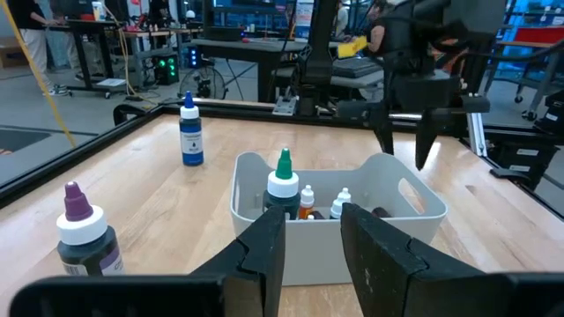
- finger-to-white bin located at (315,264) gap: 155 mm
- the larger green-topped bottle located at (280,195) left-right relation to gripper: left
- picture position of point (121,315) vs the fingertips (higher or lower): lower
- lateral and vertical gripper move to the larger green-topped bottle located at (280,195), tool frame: left 14 mm, then down 50 mm
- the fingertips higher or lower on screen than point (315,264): higher
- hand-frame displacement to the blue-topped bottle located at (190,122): left 153 mm, then down 37 mm, then forward 329 mm
